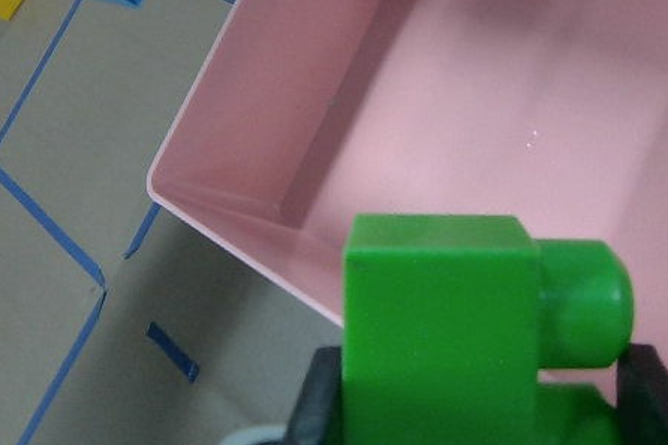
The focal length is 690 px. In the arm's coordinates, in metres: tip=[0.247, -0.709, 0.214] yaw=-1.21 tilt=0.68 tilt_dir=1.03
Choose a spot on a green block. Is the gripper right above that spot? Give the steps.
Green block: pixel (451, 346)
Spot straight below the gripper: (484, 386)
Offset right in the picture: about 0.008 m (measured parallel to the ground, though from here the point appears left of the landing spot)
Offset up in the picture: about 0.005 m
Picture right, in the arm's axes = (cos(yaw), sin(yaw)) = (cos(-1.21), sin(-1.21)) = (0.353, -0.936)
Picture up, in the arm's axes = (-sin(yaw), cos(yaw)) = (0.936, 0.353)
Move = offset right * picture right + offset up * picture up = 0.008 * (0.353, -0.936) + 0.005 * (0.936, 0.353) = (0.008, -0.006) m
New position = tip + move = (0.247, -0.709) + (0.008, -0.006) = (0.255, -0.715) m
Distance to move = sqrt(0.008^2 + (-0.006)^2) = 0.010 m
Lined up (within 0.02 m)? 0.010 < 0.02, so yes
